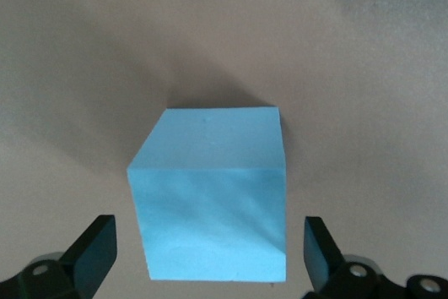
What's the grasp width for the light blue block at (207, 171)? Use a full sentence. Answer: The breadth of the light blue block at (207, 171) is about 5.7 cm.
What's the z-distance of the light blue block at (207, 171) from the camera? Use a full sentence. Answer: The distance between the camera and the light blue block at (207, 171) comes out to 11.8 cm.
